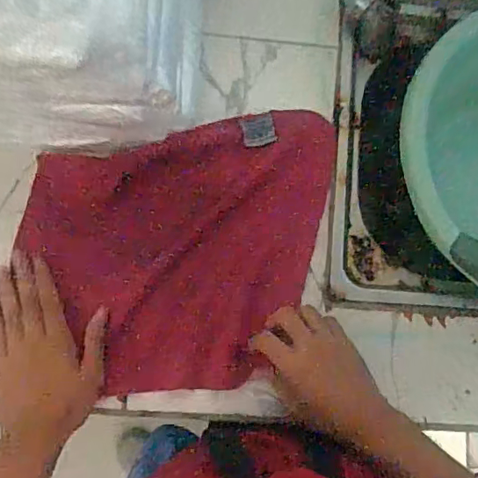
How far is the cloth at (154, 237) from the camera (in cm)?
51.7
